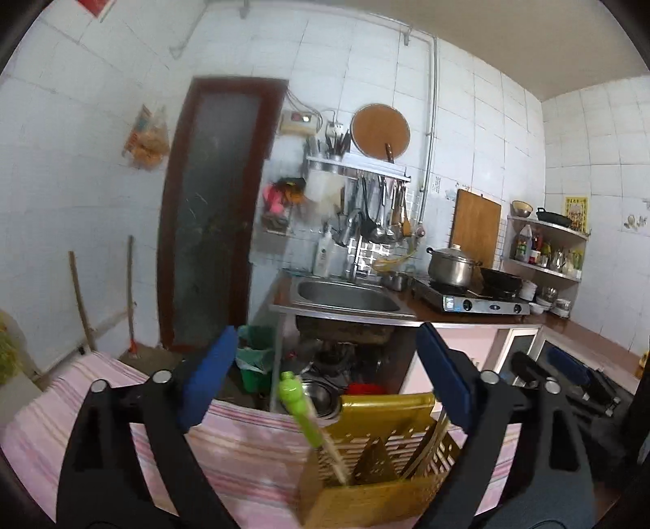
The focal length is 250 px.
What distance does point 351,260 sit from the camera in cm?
139.7

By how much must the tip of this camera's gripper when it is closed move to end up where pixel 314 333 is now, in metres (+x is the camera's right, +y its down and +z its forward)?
(-0.044, 0.270, 0.868)

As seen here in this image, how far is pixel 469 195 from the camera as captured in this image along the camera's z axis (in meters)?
1.459

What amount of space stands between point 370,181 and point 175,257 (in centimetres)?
126.5

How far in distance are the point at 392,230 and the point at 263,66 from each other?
51.84 inches

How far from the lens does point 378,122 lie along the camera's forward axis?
1320 mm

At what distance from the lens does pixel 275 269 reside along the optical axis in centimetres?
142.7

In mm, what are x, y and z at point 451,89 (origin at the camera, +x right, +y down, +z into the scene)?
(907, -1218, 1330)

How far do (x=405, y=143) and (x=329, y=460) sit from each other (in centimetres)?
156.0

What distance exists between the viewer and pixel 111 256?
1.110m

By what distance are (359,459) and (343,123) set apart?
150.5cm

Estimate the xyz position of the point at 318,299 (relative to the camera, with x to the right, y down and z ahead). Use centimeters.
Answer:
(-2.7, 16.2, 101.9)

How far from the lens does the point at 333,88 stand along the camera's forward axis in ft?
4.181

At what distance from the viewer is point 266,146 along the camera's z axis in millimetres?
1314

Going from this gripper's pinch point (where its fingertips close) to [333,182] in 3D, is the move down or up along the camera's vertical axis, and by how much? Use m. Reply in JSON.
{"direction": "up", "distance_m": 0.432}

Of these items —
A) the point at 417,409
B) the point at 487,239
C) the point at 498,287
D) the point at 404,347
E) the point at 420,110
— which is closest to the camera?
the point at 417,409

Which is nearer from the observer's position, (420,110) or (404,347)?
(404,347)

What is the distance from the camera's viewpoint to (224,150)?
129.8cm

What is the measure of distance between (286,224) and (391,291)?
26.56 inches

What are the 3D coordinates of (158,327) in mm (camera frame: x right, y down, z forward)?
(-1161, 476, 1426)

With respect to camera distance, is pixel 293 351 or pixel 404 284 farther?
pixel 404 284

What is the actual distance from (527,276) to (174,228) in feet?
8.558

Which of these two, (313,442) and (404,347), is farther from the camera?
(404,347)

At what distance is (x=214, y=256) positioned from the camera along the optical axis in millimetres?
1401

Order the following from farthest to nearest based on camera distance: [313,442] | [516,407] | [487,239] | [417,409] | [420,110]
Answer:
[487,239] → [420,110] → [417,409] → [313,442] → [516,407]

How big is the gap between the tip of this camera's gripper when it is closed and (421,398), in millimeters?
177

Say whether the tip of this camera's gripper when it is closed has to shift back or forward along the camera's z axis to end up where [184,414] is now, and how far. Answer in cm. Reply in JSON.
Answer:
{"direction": "back", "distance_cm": 6.4}
